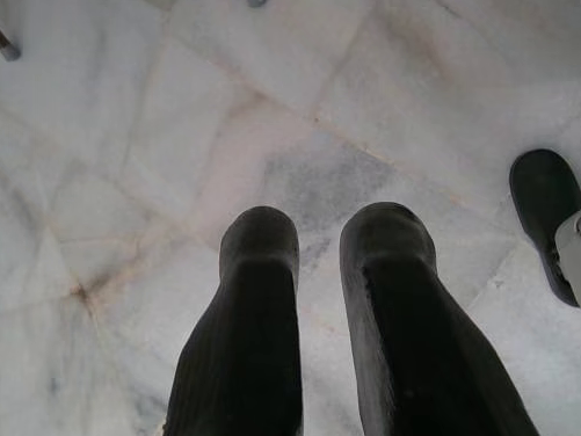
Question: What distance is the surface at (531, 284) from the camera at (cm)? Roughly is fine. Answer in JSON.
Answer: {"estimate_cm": 58}

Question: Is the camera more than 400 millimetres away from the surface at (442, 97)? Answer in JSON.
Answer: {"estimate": true}

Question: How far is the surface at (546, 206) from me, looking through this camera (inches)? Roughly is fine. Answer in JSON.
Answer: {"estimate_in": 21}

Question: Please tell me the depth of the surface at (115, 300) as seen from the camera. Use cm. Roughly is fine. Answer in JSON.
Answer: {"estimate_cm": 79}

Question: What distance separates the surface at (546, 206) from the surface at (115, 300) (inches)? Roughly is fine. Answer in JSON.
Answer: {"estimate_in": 26}

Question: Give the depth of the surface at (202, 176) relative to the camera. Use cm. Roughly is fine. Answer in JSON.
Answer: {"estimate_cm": 70}

